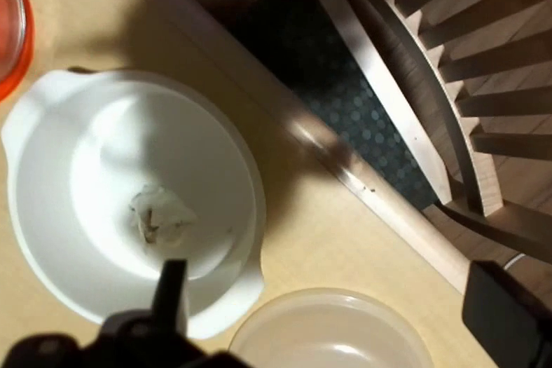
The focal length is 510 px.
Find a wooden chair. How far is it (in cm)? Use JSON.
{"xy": [536, 94], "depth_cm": 45.3}
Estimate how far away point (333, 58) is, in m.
0.73
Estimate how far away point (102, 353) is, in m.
0.11
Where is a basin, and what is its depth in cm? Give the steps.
Pixel: (53, 186)
Edge pixels: (7, 202), (265, 205)
Apparent size = sqrt((265 - 7)^2 + (205 - 202)^2) = 258 px
Real size: about 21.8 cm
Distance = focal length * real size / apparent size = 510 * 21.8 / 258 = 43.1 cm
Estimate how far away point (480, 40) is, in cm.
52.2
